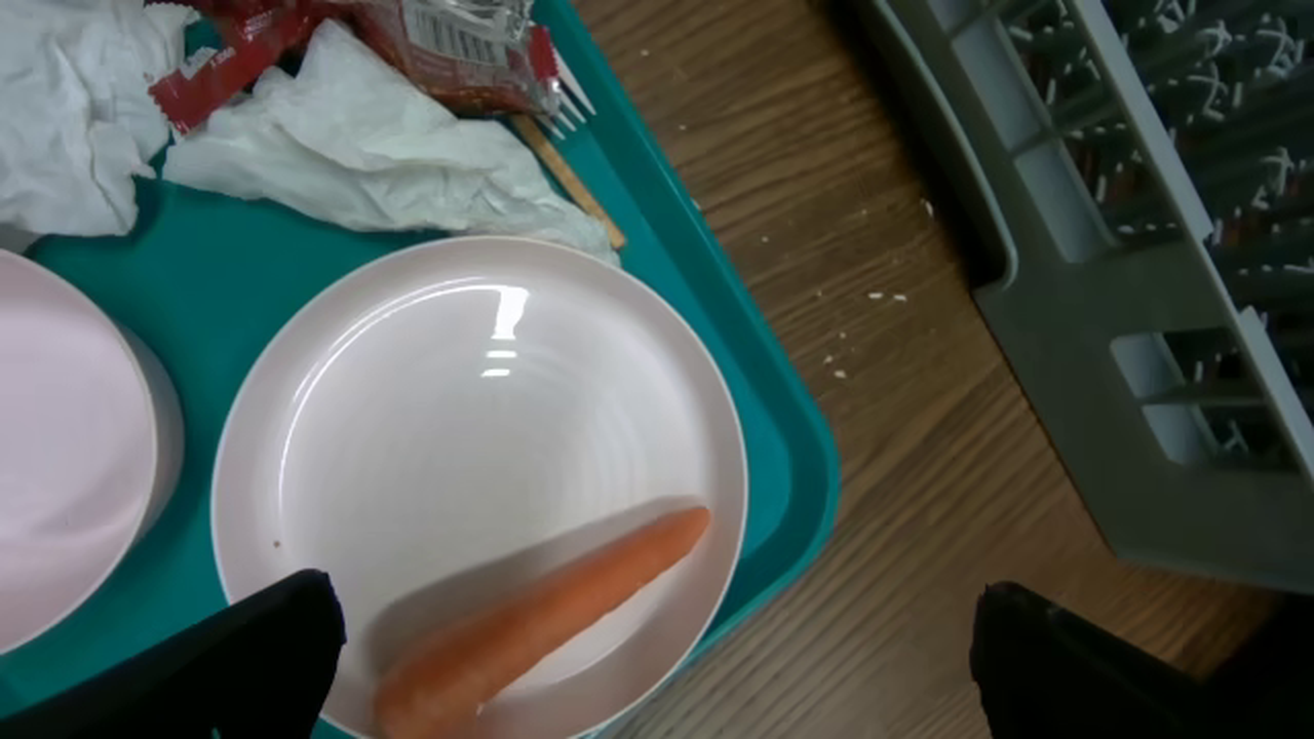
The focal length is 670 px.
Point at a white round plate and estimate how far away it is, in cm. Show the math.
Pixel: (473, 411)
Edges: (212, 487), (748, 487)
Size in pixels = 748 - 212 = 536 px
Real size ≈ 18.6 cm
Depth = focal length × real size / size in pixels = 670 × 18.6 / 536 = 23.3 cm
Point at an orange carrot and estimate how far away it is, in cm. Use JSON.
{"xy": [547, 614], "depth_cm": 24.0}
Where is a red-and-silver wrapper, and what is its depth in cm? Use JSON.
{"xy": [444, 31], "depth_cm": 20.2}
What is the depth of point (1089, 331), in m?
0.28
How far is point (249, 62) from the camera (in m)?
0.22
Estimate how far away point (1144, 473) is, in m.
0.29
